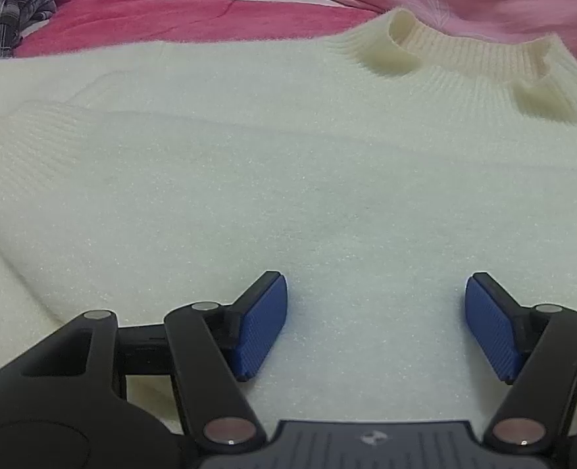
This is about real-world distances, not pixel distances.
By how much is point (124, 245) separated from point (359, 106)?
5.43 inches

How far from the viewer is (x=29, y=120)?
0.20 m

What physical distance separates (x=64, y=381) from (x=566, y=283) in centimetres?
15.0

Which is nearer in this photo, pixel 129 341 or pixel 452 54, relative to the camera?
pixel 129 341

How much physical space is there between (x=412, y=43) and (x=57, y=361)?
0.27 m

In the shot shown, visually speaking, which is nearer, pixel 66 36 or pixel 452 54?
pixel 452 54

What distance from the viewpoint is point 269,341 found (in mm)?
132

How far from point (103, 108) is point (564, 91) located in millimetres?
243

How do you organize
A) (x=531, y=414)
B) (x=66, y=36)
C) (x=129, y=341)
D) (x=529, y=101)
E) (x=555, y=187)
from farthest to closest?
(x=66, y=36)
(x=529, y=101)
(x=555, y=187)
(x=129, y=341)
(x=531, y=414)

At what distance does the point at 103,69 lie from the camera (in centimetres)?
27.2

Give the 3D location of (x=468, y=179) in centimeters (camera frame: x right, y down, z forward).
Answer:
(7.3, -2.2, 19.0)

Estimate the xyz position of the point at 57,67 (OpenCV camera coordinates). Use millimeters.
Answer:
(-152, -100, 279)

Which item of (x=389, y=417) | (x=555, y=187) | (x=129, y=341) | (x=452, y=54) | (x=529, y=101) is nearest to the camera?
(x=129, y=341)

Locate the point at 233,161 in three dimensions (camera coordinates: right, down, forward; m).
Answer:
(-0.022, -0.029, 0.195)

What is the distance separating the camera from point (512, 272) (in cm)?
15.5

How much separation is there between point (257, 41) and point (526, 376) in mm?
272

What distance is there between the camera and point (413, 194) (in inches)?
7.35

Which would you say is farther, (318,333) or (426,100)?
(426,100)

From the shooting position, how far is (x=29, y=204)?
0.558 feet

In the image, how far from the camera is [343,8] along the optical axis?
39.0 cm

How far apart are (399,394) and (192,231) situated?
0.09m

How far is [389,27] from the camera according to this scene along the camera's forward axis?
0.26 m

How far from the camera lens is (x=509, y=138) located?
0.22 meters
